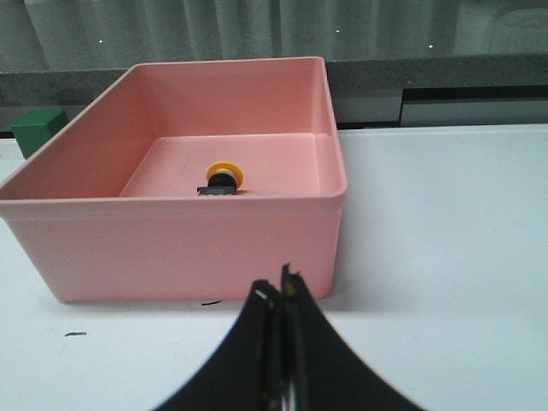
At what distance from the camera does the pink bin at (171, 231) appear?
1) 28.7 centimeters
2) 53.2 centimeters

1

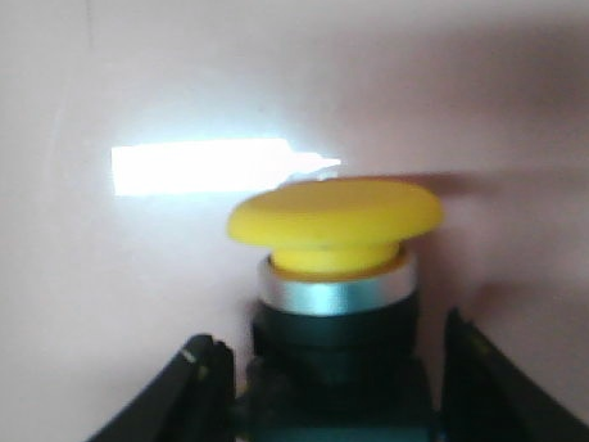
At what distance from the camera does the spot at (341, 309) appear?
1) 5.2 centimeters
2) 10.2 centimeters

2

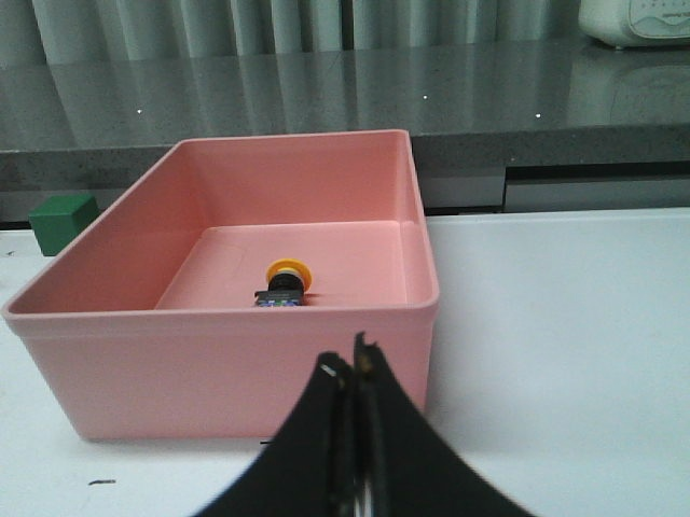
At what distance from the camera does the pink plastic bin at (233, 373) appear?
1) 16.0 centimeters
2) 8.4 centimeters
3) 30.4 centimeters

3

